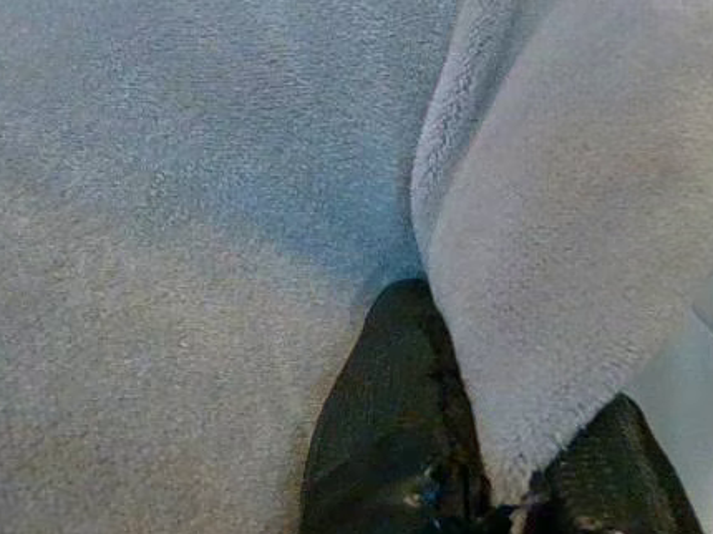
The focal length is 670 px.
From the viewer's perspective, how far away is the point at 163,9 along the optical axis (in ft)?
0.32

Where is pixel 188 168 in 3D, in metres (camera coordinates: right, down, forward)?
(-0.023, -0.014, 0.095)

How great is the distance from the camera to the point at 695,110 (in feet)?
0.25

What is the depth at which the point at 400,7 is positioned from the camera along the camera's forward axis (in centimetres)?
9.8

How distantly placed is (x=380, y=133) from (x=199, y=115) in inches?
1.00

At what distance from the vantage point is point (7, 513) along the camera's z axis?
0.07 meters

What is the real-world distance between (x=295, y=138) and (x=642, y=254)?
0.05 m

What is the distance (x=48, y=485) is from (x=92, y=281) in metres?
0.02

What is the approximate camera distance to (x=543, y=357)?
6.5cm

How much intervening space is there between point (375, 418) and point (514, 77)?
0.05m

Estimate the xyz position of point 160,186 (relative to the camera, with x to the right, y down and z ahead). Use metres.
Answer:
(-0.026, -0.011, 0.093)

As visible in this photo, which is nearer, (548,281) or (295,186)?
(548,281)

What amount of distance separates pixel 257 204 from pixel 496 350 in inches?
1.70

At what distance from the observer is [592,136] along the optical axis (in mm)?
76

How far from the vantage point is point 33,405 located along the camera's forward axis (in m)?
0.07

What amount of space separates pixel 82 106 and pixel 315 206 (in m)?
0.03

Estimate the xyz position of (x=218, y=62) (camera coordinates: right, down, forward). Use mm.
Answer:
(-20, -29, 98)

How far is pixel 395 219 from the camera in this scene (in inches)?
3.74

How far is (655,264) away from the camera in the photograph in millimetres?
67

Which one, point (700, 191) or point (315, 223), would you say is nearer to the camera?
point (700, 191)

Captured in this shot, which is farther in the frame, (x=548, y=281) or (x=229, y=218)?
(x=229, y=218)
